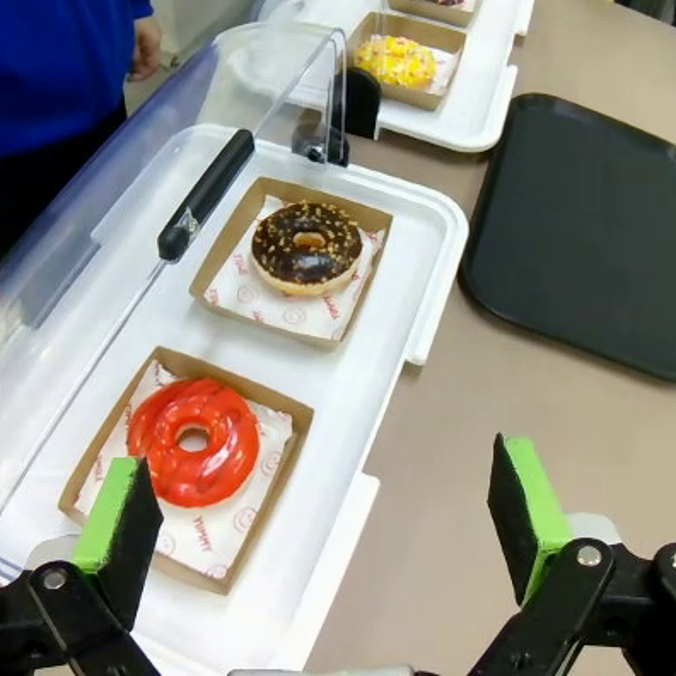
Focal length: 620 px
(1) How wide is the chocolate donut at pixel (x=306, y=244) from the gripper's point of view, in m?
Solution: Approximately 0.091 meters.
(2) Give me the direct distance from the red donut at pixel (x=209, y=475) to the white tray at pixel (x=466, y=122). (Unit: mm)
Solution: It's about 476 millimeters.
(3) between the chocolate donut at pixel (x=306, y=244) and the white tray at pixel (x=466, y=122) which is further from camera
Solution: Looks like the white tray.
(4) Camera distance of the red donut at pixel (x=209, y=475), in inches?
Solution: I'd estimate 15.4 inches.
